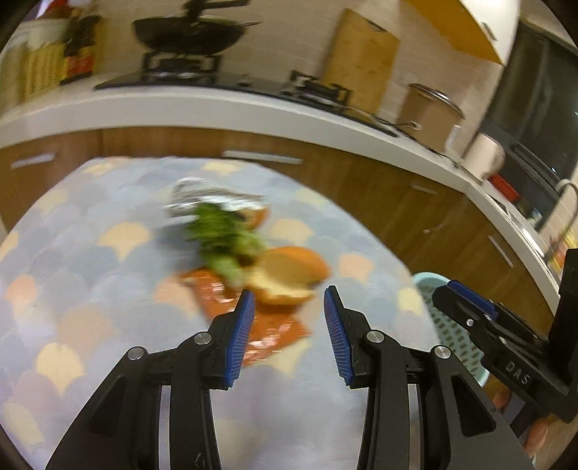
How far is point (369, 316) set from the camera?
22.9 cm

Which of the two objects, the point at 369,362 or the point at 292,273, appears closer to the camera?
the point at 369,362

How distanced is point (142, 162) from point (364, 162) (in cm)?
43.6

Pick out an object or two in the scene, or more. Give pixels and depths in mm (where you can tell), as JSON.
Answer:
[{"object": "orange wrapper", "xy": [268, 327], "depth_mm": 182}, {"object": "sink tap", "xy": [577, 207]}, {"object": "bread roll", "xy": [290, 271], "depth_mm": 196}, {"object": "black wok", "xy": [186, 32]}, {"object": "patterned tablecloth", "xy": [85, 252]}]

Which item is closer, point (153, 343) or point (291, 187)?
point (153, 343)

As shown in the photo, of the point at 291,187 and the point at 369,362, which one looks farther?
the point at 291,187

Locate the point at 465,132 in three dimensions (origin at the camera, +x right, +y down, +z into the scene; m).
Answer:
(1.048, -0.613, 0.963)

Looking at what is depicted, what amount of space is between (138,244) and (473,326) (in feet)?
0.969

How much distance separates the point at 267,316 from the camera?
0.187 m

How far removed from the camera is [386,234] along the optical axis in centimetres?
71.9

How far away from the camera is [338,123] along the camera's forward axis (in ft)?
1.249

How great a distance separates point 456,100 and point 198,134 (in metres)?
1.326

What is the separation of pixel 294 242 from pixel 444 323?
451 millimetres

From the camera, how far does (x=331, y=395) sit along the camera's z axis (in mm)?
157

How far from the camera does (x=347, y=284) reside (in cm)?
25.5

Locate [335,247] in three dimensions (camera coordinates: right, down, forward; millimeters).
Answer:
(60, 16, 293)

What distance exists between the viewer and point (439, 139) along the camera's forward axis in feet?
2.310

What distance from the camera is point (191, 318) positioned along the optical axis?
0.169 m
